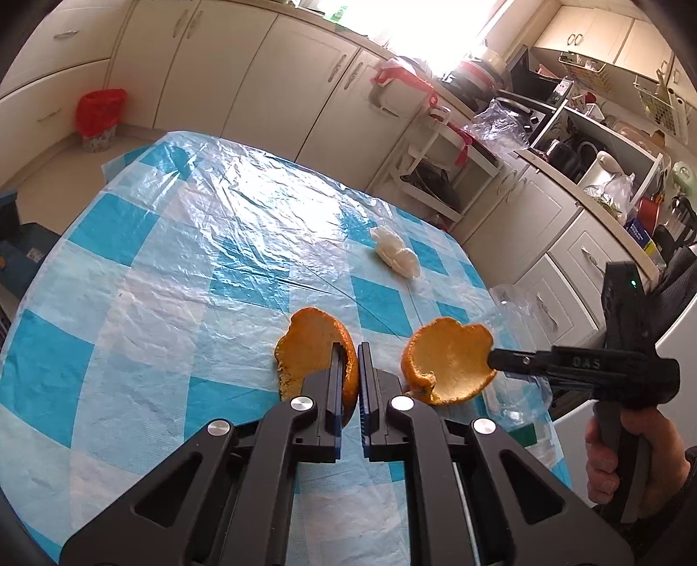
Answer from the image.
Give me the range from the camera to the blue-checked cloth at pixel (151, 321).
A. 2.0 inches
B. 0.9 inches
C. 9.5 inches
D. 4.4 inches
D. 4.4 inches
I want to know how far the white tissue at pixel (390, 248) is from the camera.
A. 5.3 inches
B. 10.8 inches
B. 10.8 inches
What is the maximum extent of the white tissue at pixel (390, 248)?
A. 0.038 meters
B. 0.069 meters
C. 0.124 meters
B. 0.069 meters
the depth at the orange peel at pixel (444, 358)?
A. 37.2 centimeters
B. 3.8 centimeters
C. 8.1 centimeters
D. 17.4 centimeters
D. 17.4 centimeters
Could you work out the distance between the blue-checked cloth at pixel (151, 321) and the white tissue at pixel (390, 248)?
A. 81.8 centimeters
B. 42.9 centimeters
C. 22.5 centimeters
C. 22.5 centimeters
